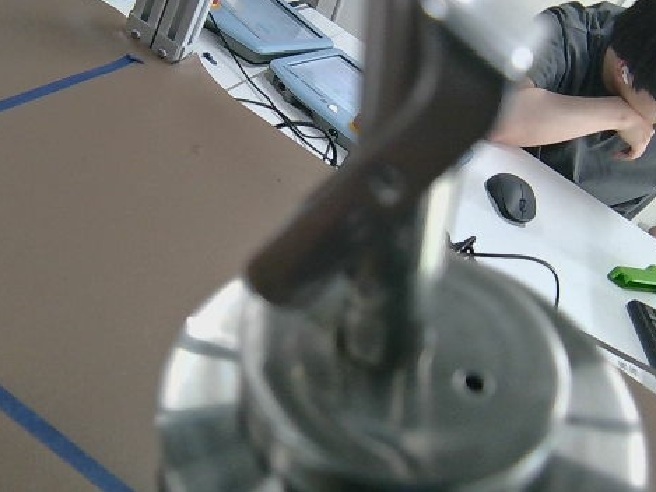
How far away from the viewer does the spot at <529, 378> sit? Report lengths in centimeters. 12.8 centimeters
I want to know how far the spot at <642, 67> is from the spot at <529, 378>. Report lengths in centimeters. 116.3 centimeters
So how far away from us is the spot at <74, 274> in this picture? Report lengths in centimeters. 39.2 centimeters
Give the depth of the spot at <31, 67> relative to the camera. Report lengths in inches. 20.5 inches
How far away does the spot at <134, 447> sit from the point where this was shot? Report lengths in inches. 13.1 inches
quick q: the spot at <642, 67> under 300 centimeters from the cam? yes
